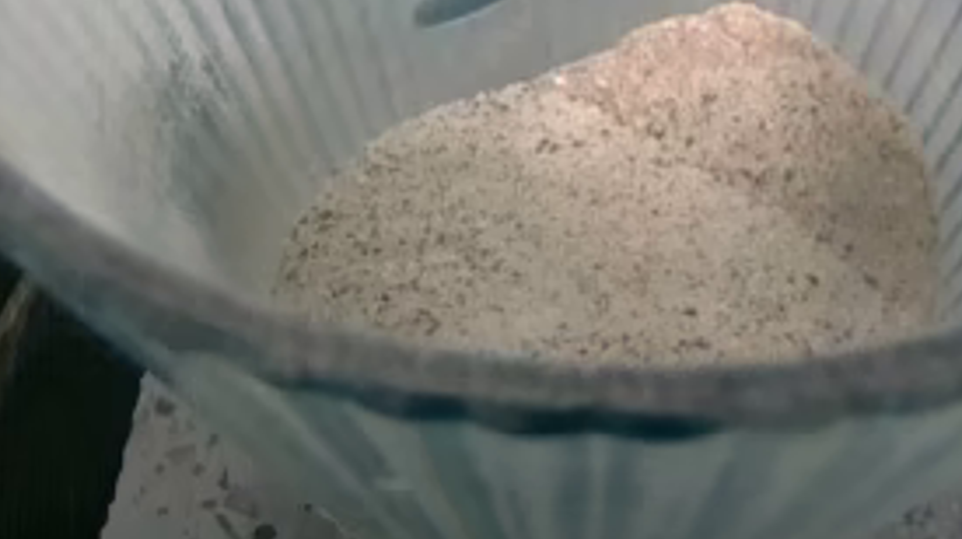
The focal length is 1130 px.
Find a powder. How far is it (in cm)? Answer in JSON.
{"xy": [659, 208], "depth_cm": 15.5}
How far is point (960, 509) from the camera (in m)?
0.138
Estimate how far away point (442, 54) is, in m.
0.159
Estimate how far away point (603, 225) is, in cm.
15.4
